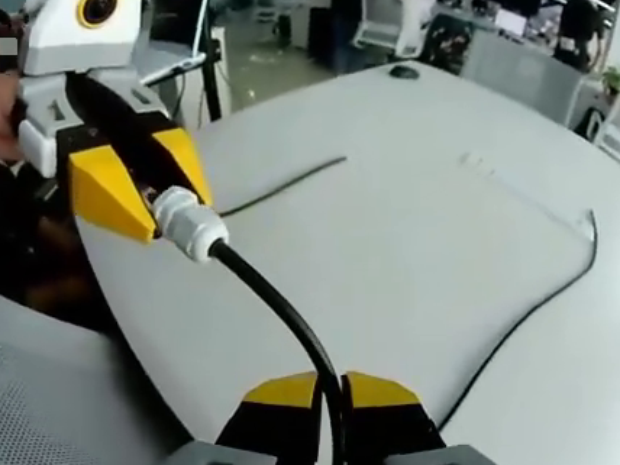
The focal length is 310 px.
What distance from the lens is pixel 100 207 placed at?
106mm

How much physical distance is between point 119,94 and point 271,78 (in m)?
3.20

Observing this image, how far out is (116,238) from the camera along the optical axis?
373 mm

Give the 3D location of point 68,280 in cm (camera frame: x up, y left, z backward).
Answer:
(-11.2, 54.9, -53.2)

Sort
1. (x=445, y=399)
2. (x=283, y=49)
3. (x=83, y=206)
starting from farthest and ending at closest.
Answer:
(x=283, y=49), (x=445, y=399), (x=83, y=206)

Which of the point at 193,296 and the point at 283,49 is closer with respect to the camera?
the point at 193,296

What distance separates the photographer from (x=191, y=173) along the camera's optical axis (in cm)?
13.2

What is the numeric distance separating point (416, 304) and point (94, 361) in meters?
0.36

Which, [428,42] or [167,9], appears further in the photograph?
[428,42]

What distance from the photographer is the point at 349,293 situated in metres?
0.32

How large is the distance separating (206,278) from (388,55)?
108.60 inches

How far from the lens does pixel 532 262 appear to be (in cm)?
34.7

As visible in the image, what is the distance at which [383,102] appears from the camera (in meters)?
0.69

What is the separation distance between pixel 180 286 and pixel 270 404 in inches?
11.11

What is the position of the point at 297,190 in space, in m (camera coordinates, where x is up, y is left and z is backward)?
(0.061, 0.018, -0.442)

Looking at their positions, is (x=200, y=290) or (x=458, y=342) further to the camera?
(x=200, y=290)

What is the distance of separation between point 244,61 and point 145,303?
3913mm

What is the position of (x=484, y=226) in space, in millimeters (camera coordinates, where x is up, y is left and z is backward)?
(7, -253, -395)

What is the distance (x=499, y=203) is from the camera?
434 mm

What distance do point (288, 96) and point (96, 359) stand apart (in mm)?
670

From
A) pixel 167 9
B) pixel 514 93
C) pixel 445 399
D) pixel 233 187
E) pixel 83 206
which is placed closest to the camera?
pixel 83 206

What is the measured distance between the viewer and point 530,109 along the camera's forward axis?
796 millimetres

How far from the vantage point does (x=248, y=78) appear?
2.94 metres
